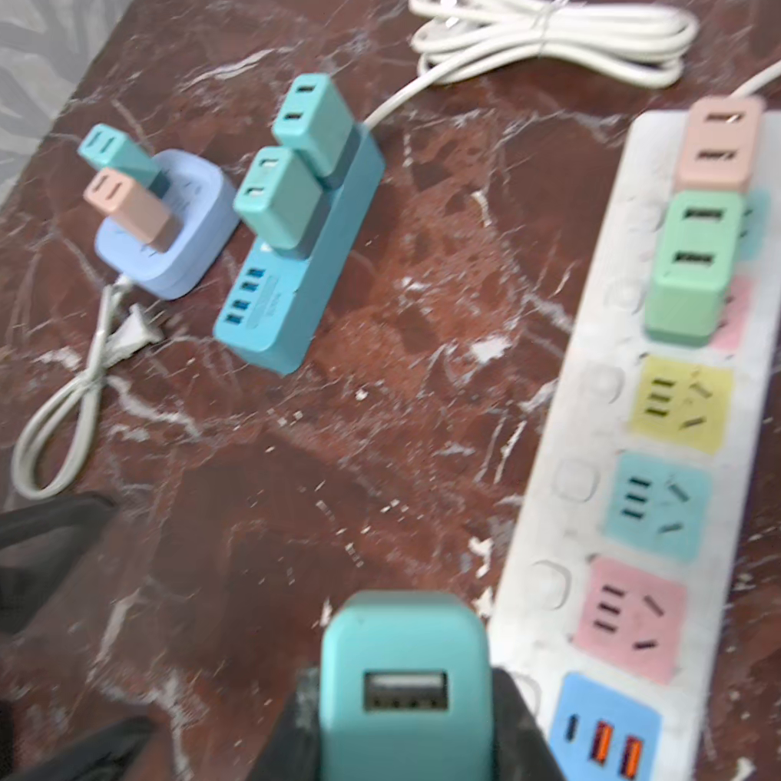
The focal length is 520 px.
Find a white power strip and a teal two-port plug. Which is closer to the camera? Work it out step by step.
White power strip: at (610, 603), depth ~ 20.1 cm
Teal two-port plug: at (405, 648), depth ~ 7.8 cm
Compare the depths: 7.8 < 20.1
Closer: teal two-port plug
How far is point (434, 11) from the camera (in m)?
0.344
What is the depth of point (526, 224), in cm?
30.9
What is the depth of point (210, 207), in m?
0.370
